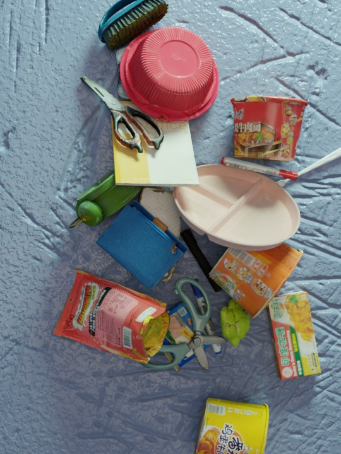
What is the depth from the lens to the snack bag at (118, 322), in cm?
102.1
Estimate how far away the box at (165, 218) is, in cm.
106.9
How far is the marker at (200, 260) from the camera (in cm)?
109.2
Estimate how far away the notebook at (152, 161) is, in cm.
103.6
